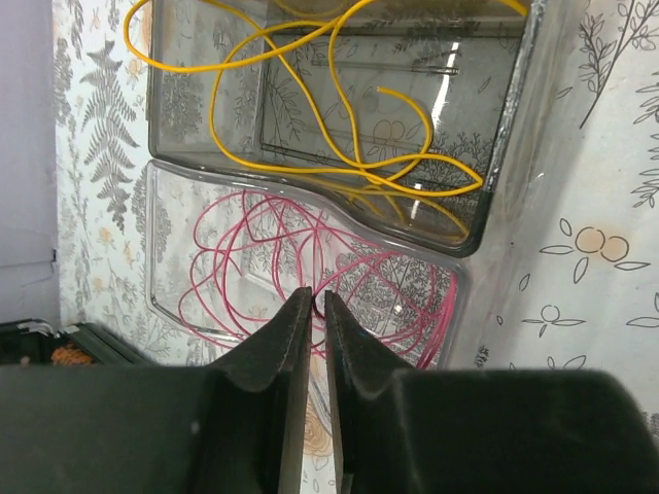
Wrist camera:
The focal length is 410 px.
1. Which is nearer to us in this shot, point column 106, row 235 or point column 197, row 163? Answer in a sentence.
Between point column 106, row 235 and point column 197, row 163, the one more in the foreground is point column 197, row 163.
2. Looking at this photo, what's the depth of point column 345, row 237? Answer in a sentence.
The z-distance from the camera to point column 345, row 237 is 0.210 metres.
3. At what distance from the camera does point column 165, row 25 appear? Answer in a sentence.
Along the camera's viewing axis, point column 165, row 25 is 0.178 metres out.
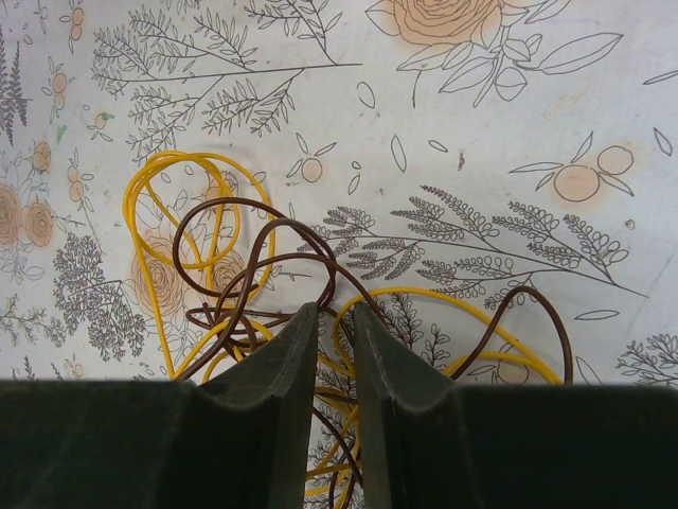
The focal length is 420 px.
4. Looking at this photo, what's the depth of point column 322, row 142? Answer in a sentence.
The z-distance from the camera to point column 322, row 142 is 0.156 metres.
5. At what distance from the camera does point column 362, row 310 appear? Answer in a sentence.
Along the camera's viewing axis, point column 362, row 310 is 0.134 metres out.
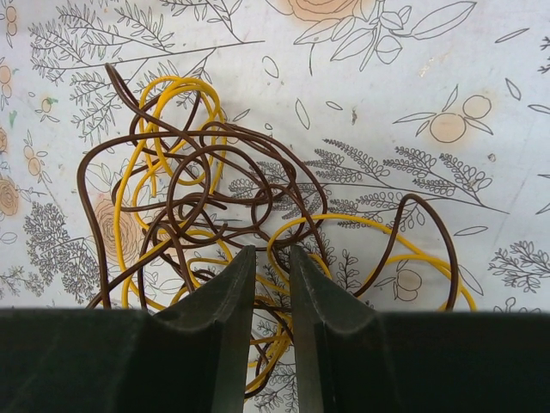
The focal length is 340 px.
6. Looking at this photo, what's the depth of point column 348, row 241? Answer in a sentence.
The z-distance from the camera to point column 348, row 241 is 0.142 metres.
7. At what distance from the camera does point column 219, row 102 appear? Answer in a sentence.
Along the camera's viewing axis, point column 219, row 102 is 0.153 metres out.
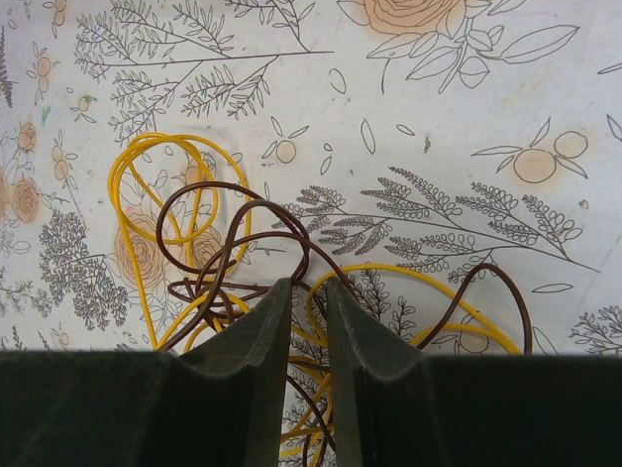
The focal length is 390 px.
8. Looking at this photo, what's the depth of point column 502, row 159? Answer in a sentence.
The z-distance from the camera to point column 502, row 159 is 0.124 metres.
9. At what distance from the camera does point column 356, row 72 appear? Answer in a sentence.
Along the camera's viewing axis, point column 356, row 72 is 0.143 metres out.
